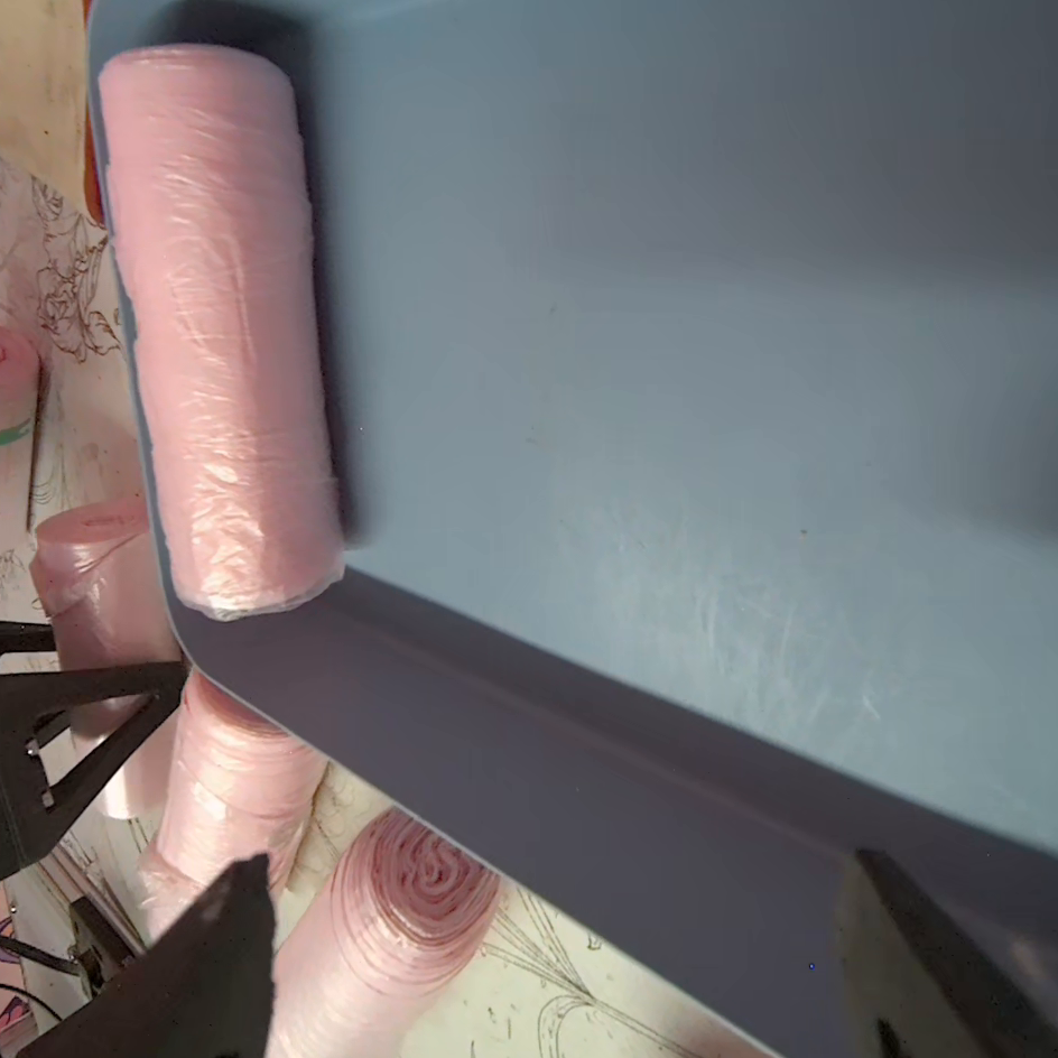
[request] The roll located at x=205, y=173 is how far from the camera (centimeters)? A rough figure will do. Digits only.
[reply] 19
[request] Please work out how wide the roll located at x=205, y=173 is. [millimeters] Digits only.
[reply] 47
